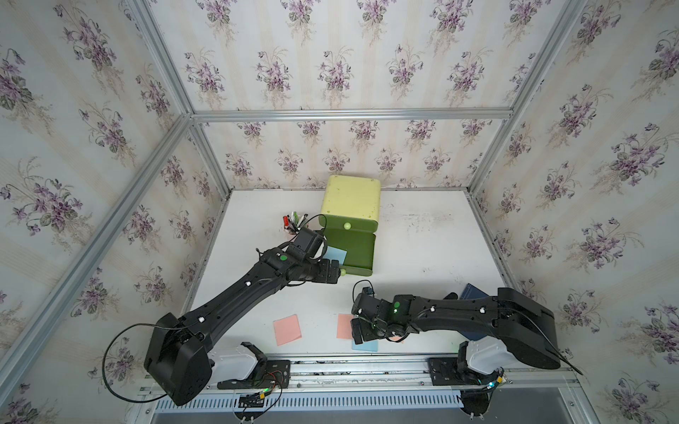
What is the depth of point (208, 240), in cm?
110.7
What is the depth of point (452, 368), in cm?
75.5
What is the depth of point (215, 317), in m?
0.44
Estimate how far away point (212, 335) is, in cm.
42.8
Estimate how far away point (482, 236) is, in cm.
107.6
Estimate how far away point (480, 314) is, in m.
0.47
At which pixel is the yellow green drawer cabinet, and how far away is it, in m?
(350, 204), 0.890 m
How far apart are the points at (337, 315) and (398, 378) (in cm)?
25.3
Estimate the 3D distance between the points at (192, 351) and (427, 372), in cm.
66.1
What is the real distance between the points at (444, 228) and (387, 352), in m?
0.56
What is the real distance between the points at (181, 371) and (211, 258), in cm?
67.2
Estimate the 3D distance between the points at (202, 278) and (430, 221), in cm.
93.4
